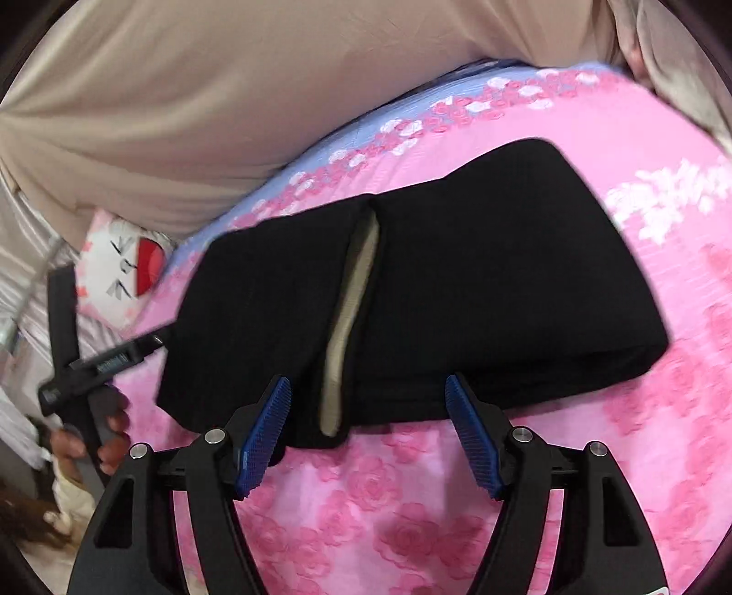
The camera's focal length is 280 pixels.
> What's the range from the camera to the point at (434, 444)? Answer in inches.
approximately 5.2 inches
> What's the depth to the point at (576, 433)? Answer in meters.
approximately 0.096 meters
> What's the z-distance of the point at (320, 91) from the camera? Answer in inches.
approximately 13.9 inches
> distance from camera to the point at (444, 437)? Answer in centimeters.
approximately 13.2 centimeters
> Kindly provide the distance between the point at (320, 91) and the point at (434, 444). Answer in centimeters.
approximately 48.8 centimeters
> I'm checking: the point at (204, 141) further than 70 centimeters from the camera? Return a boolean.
false
